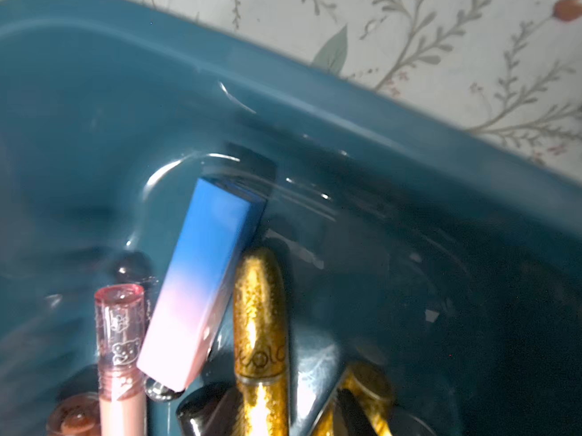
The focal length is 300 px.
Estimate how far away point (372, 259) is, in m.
0.100
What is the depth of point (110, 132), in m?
0.085
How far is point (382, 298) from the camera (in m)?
0.102
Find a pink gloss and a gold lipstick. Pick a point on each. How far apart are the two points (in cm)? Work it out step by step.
Pink gloss: pixel (120, 304), depth ≈ 11.0 cm
Gold lipstick: pixel (259, 295), depth ≈ 9.6 cm
Gap in the image plane ≈ 5.3 cm
Depth gap = 11.0 − 9.6 = 1.4 cm
Total distance = √(gap in the image plane² + depth gap²) = √(5.3² + 1.4²) = 5.5 cm
